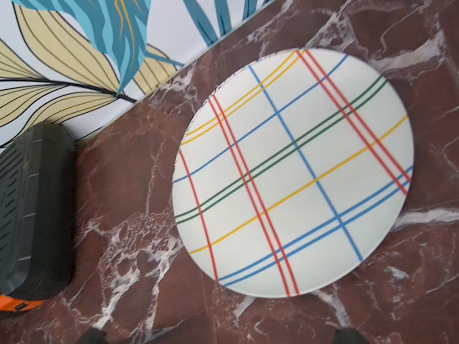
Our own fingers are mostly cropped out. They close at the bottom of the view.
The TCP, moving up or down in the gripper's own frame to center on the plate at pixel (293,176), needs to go 57mm down.
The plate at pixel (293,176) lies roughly 233mm from the fingertips.
